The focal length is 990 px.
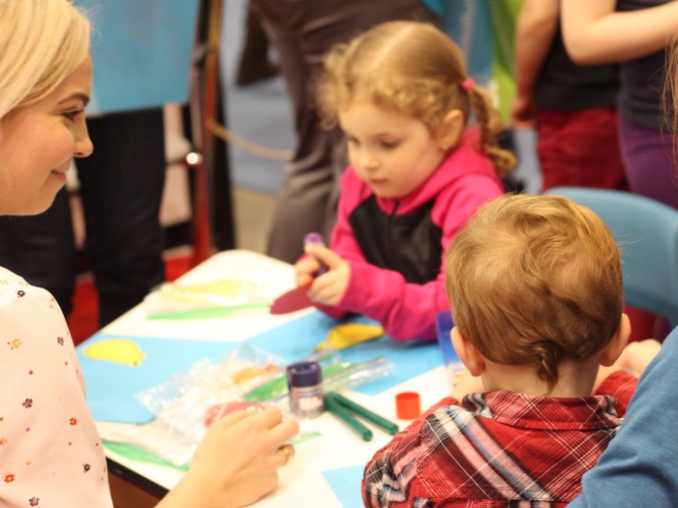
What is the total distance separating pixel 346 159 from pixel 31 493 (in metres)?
1.81

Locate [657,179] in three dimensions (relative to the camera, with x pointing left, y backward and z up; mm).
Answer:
(-674, -2080, 158)

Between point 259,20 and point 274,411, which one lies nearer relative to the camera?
point 274,411

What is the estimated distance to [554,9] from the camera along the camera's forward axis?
2.27 metres

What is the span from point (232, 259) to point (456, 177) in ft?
1.72

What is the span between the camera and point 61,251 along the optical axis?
8.16 feet

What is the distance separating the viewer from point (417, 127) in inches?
73.8

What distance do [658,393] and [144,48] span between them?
6.14ft

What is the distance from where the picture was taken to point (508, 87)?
2804 millimetres

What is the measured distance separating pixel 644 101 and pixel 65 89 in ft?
4.10

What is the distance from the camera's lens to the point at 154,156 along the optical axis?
8.35 ft

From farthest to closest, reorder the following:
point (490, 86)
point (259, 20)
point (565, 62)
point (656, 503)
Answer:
point (259, 20), point (490, 86), point (565, 62), point (656, 503)

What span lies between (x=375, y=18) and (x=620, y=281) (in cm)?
160

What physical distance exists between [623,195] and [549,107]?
54 cm

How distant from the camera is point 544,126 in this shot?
8.10 feet

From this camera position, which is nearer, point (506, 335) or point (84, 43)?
point (506, 335)

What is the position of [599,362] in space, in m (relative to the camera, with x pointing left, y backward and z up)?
(-0.29, -1.09, -0.12)

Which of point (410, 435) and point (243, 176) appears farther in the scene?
point (243, 176)

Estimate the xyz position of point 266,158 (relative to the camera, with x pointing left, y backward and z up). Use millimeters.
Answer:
(372, -5129, 495)

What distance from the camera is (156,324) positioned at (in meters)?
1.86

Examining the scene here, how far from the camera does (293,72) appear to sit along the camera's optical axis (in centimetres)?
276

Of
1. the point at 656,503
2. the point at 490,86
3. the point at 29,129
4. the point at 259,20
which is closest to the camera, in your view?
the point at 656,503

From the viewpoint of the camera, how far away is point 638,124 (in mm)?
2062
